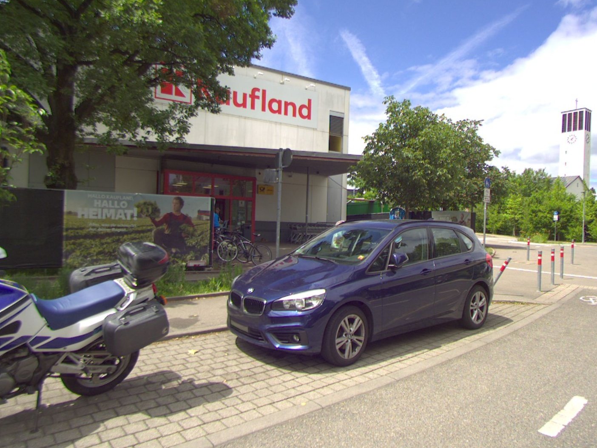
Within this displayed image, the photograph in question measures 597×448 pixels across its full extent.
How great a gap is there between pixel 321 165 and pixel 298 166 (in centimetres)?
156

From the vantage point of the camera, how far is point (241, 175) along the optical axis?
23527 millimetres

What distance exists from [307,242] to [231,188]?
2193 centimetres

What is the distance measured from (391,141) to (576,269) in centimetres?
890

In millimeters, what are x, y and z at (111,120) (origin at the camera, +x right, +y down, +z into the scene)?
(-3967, -2123, 9159)

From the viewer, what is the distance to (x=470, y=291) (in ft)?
19.8

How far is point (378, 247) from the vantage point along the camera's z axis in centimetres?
508

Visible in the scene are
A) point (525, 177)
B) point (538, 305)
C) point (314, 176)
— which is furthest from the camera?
point (525, 177)

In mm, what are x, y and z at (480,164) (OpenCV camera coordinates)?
(10463, -3326, 23910)

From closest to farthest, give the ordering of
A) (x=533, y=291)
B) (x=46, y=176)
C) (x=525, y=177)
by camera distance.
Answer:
(x=533, y=291) → (x=46, y=176) → (x=525, y=177)

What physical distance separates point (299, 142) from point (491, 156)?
476 inches

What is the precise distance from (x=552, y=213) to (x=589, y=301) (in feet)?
143

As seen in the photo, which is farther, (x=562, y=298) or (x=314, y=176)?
(x=314, y=176)

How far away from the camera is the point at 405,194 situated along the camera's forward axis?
17467mm

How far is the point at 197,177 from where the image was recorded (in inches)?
960

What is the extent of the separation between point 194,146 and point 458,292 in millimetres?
17443

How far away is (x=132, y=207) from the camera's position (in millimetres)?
10910

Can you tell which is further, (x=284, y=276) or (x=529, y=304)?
(x=529, y=304)

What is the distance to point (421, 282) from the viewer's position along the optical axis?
5280 mm

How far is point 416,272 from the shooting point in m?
5.24

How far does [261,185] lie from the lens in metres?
26.0

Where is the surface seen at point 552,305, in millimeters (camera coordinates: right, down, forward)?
(4848, 1496, 7847)

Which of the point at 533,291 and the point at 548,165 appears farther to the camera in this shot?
the point at 548,165
